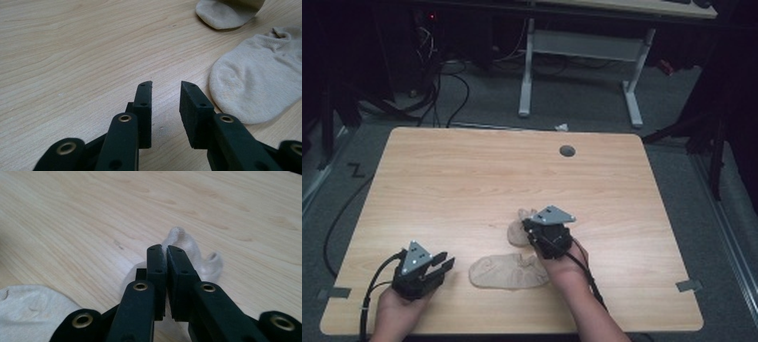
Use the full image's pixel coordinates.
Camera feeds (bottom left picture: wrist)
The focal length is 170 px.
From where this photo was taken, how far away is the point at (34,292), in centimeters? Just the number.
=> 17.0
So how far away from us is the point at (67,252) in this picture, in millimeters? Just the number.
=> 200
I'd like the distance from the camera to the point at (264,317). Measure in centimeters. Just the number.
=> 5.9
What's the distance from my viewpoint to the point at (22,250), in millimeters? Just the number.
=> 199
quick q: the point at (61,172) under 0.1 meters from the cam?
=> No
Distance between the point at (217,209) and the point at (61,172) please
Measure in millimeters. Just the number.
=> 273
